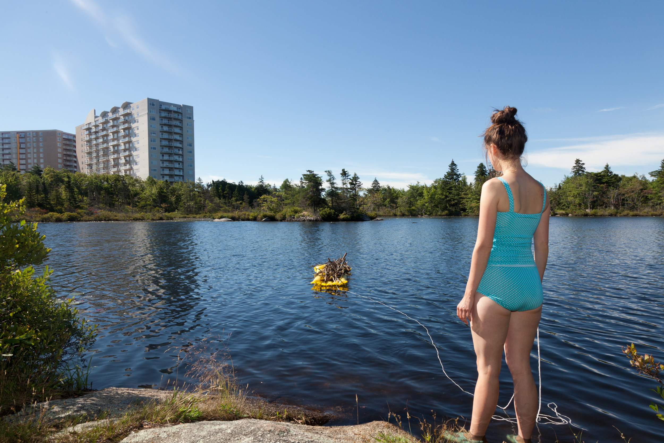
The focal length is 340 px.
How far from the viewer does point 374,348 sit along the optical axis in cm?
780

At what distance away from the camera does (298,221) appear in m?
75.9

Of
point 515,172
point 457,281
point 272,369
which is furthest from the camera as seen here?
point 457,281

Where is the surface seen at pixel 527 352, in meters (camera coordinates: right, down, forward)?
(1.73, 1.16, 2.97)

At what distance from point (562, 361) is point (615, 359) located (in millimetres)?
1092

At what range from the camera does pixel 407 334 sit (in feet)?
28.6

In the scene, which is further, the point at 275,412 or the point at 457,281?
the point at 457,281

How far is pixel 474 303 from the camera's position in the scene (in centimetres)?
297

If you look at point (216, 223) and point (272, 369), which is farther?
point (216, 223)

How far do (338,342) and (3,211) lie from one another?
6724mm

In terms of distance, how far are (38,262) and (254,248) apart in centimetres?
2385

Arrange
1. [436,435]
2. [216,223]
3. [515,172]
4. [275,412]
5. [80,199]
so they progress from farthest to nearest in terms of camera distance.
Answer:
[80,199] → [216,223] → [275,412] → [436,435] → [515,172]

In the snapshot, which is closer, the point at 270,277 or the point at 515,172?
the point at 515,172

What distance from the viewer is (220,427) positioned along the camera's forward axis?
3.56 metres

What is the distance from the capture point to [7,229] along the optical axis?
4.79 meters

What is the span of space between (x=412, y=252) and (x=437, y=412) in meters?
21.1

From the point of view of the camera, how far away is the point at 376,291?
13.7 metres

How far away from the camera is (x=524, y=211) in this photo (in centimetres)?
292

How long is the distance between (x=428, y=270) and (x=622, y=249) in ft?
54.7

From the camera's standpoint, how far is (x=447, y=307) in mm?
11117

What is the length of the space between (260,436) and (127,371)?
4786 millimetres

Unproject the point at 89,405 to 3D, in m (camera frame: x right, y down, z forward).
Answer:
(-3.00, 2.28, 4.15)

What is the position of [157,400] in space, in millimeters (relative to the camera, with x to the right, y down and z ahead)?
(-2407, 2460, 4617)
